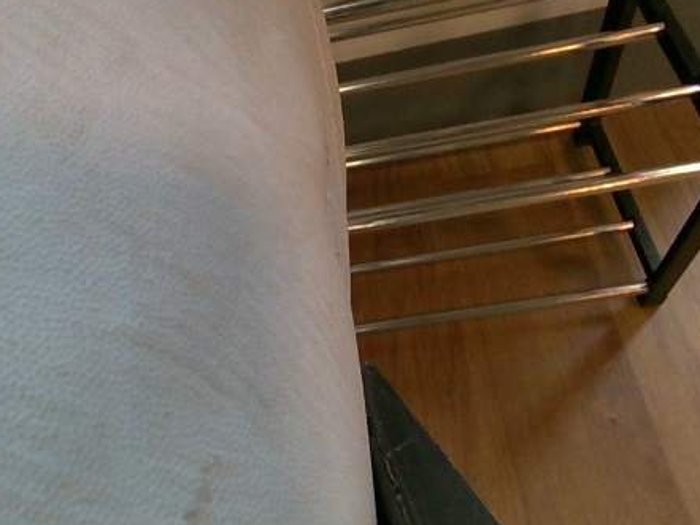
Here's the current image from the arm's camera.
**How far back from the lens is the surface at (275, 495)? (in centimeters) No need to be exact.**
6

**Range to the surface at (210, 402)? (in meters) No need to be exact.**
0.06

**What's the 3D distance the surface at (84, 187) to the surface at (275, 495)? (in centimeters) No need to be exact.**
4

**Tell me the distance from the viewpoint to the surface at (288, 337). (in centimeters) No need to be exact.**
7

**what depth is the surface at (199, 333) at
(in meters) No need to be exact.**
0.06

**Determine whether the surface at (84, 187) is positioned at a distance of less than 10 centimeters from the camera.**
Yes.

